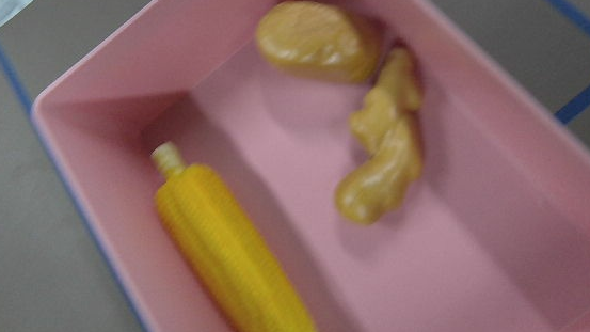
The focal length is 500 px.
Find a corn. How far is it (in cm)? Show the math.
Position in the image: (203, 218)
Endpoints: (199, 277), (260, 235)
Span in the image = sqrt((260 - 199)^2 + (277 - 235)^2) = 74 px
Actual span ≈ 5.1 cm
Depth = focal length * actual span / span in the image = 500 * 5.1 / 74 = 34.5 cm
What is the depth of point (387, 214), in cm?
36.9
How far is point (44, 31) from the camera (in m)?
0.504
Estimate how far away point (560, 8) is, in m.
0.369
